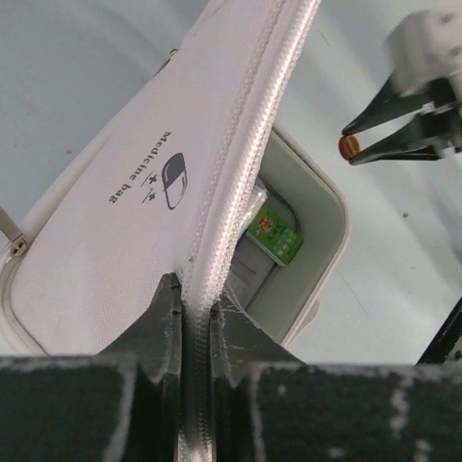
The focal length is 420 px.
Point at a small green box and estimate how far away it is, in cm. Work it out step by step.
Pixel: (270, 233)
Edge pixels: (255, 218), (295, 254)
Size in pixels = sqrt((295 - 255)^2 + (254 - 218)^2) = 54 px
Physical size: about 5.6 cm
Depth = focal length * physical size / size in pixels = 420 * 5.6 / 54 = 43.6 cm
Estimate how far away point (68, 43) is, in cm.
38.4
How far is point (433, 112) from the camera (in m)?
0.288
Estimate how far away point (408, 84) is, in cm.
25.4
